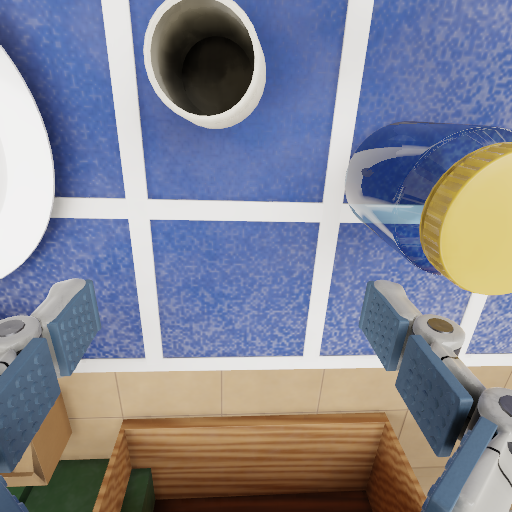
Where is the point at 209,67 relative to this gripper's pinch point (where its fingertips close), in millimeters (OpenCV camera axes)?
(-21, -139, 79)

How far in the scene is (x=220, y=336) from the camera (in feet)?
1.024

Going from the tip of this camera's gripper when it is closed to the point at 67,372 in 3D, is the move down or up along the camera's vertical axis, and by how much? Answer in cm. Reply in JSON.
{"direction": "down", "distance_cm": 1.9}

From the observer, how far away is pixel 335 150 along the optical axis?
24.5cm

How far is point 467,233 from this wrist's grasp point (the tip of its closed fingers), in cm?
10.4

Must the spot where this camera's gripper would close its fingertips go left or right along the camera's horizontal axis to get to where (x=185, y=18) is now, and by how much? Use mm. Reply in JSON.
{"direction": "left", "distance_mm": 21}

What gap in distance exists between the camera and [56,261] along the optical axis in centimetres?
27.0

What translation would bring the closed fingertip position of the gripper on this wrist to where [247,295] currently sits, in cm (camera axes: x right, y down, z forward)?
(0.2, 1.5, 15.7)

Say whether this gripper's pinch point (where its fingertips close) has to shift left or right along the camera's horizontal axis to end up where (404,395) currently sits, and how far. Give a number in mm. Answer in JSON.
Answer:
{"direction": "right", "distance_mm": 56}

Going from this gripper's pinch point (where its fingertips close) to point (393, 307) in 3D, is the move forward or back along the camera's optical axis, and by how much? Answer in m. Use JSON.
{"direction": "back", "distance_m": 0.019}

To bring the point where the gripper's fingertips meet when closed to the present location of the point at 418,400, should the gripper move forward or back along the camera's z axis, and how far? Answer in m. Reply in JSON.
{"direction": "back", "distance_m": 0.037}

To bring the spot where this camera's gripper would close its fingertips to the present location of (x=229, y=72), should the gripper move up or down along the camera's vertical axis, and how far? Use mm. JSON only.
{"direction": "up", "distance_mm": 137}

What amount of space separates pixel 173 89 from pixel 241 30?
0.046m

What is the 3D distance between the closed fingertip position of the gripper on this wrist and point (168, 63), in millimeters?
128

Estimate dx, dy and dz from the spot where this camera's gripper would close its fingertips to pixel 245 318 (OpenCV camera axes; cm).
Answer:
(0.0, 3.7, 16.7)

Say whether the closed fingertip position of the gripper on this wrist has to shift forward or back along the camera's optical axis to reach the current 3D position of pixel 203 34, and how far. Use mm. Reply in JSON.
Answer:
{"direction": "forward", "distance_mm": 61}

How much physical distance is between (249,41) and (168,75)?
0.045m

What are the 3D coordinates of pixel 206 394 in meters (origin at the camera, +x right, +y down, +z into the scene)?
(-0.197, 0.552, 1.360)

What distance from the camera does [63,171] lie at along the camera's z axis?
241mm

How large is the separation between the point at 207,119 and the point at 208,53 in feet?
0.431
